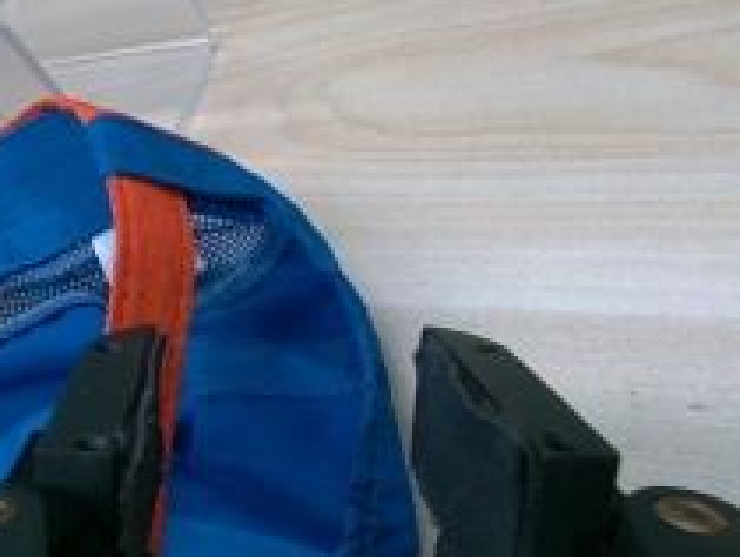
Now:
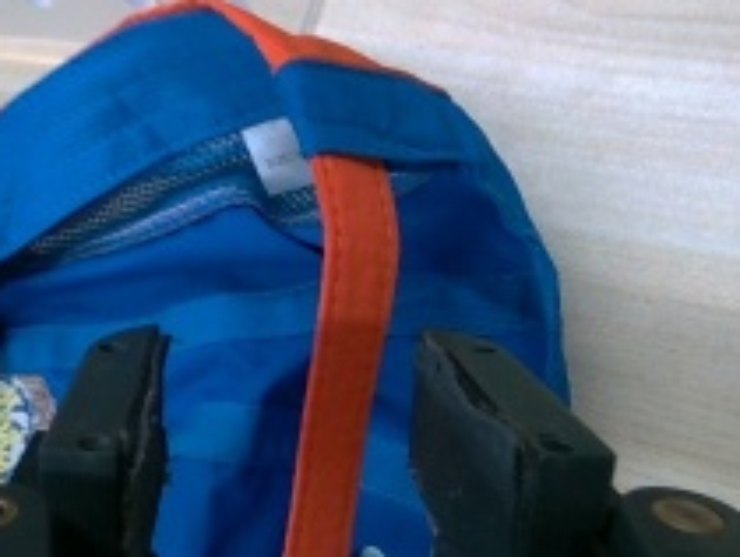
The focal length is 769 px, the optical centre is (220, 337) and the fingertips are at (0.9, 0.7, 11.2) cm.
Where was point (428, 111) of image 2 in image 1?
[235, 173]
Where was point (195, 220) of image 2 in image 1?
[44, 319]
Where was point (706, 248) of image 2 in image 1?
[516, 305]
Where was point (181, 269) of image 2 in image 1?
[32, 375]
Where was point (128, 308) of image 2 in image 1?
out of view
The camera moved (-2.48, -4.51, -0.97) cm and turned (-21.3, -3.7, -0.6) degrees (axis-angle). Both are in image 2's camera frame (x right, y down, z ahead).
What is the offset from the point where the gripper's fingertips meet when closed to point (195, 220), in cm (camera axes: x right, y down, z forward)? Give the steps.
Same point in image 1: (44, 319)
Lens distortion: small
Without the rotation = (44, 319) rotated by (21.3, 3.7, 0.6) degrees = (86, 17)
Disparity in y = 17 - 220 = -203 px
Pixels from centre = 17 - 337 = -320 px
Depth = (focal length * move down - pixels from centre * move ahead) / disparity = (769 * (-4.51) - (-320) * (-0.97)) / (-203) = (-3468.19 - 310.4) / (-203) = -3778.59 / (-203) = 18.6 cm
Right of the camera = (x - centre x) * depth / focal length = (195 - 220) * 18.6 / 769 = -0.6 cm
Down from the camera = (y - centre y) * depth / focal length = (220 - 337) * 18.6 / 769 = -2.8 cm
From the fingertips = (right, down, depth) - fingertips = (-0.6, -2.8, 18.6) - (0.9, 0.7, 11.2) = (-1.5, -3.5, 7.4) cm
Would closing now pinch that exact spot? no
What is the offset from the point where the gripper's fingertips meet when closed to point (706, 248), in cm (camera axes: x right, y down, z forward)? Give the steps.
Same point in image 1: (516, 305)
Lens distortion: small
Without the rotation = (516, 305) rotated by (21.3, 3.7, 0.6) degrees = (608, -2)
Disparity in y = -2 - 248 = -250 px
Pixels from centre = -2 - 337 = -339 px
Depth = (focal length * move down - pixels from centre * move ahead) / disparity = (769 * (-4.51) - (-339) * (-0.97)) / (-250) = (-3468.19 - 328.83) / (-250) = -3797.02 / (-250) = 15.2 cm
Right of the camera = (x - centre x) * depth / focal length = (706 - 220) * 15.2 / 769 = 9.6 cm
Down from the camera = (y - centre y) * depth / focal length = (248 - 337) * 15.2 / 769 = -1.8 cm
From the fingertips = (right, down, depth) - fingertips = (9.6, -1.8, 15.2) - (0.9, 0.7, 11.2) = (8.7, -2.5, 4.0) cm
Would closing now pinch that exact spot? no
